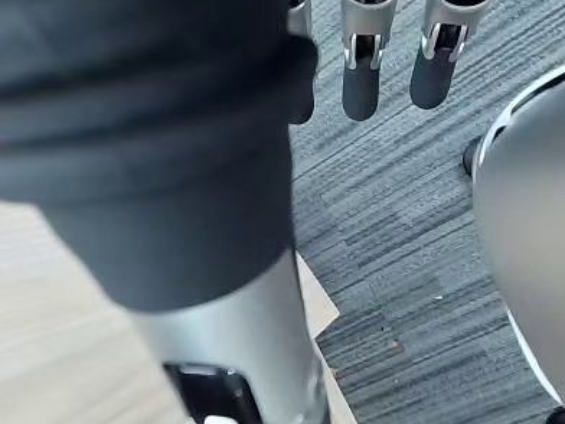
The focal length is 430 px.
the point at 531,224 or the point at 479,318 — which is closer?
the point at 531,224

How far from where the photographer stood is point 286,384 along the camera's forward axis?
0.08 meters

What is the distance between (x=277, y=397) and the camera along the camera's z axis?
0.07 metres

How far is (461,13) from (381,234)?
49.9cm

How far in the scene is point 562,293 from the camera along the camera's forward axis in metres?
0.09

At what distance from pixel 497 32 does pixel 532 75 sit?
0.07 m

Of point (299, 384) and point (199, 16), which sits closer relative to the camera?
point (199, 16)

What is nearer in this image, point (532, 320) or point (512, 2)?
point (532, 320)

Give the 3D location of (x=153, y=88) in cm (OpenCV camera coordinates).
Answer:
(-1.5, -1.4, 5.2)

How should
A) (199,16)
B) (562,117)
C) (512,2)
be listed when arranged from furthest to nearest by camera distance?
1. (512,2)
2. (562,117)
3. (199,16)

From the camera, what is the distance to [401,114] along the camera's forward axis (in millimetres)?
591

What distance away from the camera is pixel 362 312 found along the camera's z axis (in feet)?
2.08

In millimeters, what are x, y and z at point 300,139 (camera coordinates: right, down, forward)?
(27, -109, 655)

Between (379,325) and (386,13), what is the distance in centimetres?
54.4

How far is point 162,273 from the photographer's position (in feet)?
0.21

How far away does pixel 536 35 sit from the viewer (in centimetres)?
51.8

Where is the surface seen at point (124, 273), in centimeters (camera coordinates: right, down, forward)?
(-2.3, 0.9, 6.5)

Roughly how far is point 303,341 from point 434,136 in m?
0.55

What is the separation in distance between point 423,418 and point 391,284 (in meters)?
0.19

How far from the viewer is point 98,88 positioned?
5.1cm

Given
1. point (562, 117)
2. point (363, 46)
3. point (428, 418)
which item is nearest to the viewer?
point (562, 117)

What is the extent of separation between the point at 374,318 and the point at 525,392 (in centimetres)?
21.4

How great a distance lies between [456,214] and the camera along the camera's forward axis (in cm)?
57.1
